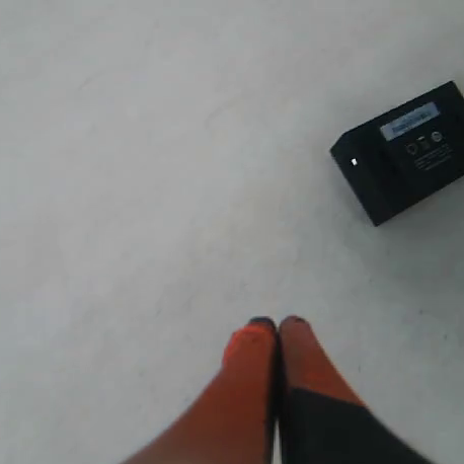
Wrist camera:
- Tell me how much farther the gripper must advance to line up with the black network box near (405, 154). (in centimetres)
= 16.1
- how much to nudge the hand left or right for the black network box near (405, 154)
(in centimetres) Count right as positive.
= 6.8
